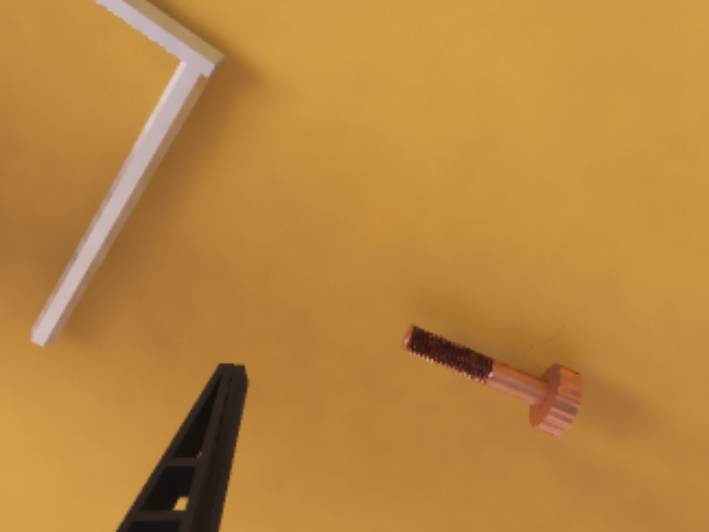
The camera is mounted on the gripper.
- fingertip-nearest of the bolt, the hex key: The bolt
